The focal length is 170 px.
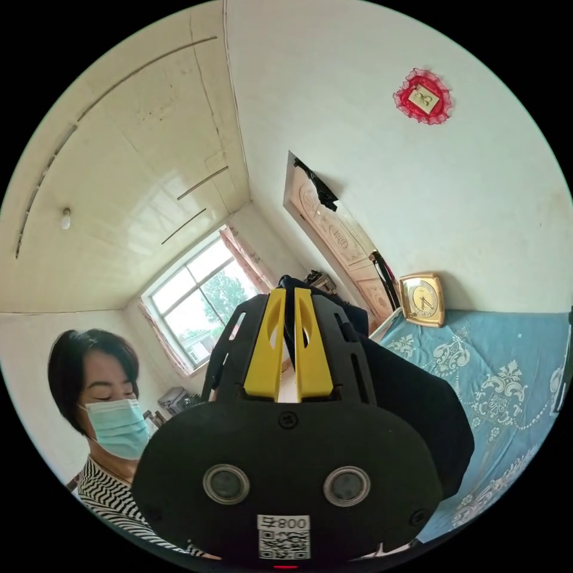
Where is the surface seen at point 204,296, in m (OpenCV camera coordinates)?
(-1.860, 0.098, 3.397)

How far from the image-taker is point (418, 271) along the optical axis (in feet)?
3.00

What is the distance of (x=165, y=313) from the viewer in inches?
129.98

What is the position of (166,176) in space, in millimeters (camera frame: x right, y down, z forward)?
(-1427, -1332, 1361)

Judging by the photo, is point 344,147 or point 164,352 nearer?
point 344,147

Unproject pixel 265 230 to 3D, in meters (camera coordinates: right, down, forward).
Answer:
(-0.480, -1.218, 3.171)

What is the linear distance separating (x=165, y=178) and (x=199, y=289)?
2457 mm

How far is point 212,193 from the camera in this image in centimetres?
225.5

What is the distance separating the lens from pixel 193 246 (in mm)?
3214

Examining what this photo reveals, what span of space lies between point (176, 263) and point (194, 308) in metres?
1.10

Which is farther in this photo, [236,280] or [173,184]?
[236,280]

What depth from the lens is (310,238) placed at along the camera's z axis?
2176 millimetres

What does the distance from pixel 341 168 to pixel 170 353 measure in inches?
168.70

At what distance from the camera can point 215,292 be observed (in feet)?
11.17

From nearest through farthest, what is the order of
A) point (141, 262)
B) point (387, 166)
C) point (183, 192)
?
1. point (387, 166)
2. point (183, 192)
3. point (141, 262)

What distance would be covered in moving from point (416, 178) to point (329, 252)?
63.18 inches

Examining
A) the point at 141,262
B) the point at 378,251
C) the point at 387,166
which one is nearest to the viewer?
the point at 387,166

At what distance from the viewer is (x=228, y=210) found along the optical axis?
3041 millimetres

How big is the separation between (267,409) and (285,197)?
2305mm

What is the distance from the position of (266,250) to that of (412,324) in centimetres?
274.4

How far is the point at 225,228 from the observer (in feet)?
10.59

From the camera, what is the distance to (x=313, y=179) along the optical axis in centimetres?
119.6

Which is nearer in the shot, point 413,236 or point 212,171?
point 413,236
